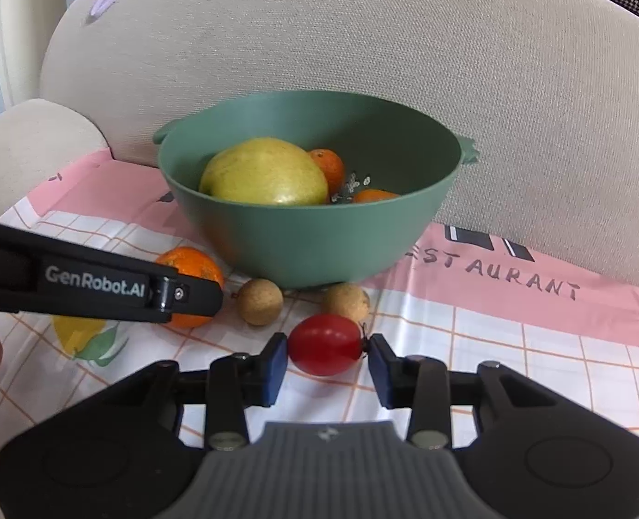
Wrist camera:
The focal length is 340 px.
<question>Depth reading at the orange at pixel <196, 263>? Tell me briefly.</question>
<answer>The orange at pixel <196, 263> sits about 17.6 cm away.</answer>
<question>Can you measure the red tomato at pixel <325, 344> to the orange at pixel <196, 263>? Tell me briefly.</question>
<answer>Estimated: 8.6 cm.</answer>
<question>Could you work out the distance between the point at <348, 191> and the point at <162, 317>? Tell me briefly.</question>
<answer>I'd say 20.9 cm.</answer>
<question>The red tomato at pixel <325, 344> or the point at <348, 191>, which one's closer? Tell me briefly.</question>
<answer>The red tomato at pixel <325, 344> sits closer.</answer>
<question>farther from camera: the point at <330, 28> than the point at <556, 314>? Answer yes or no.</question>
<answer>Yes.</answer>
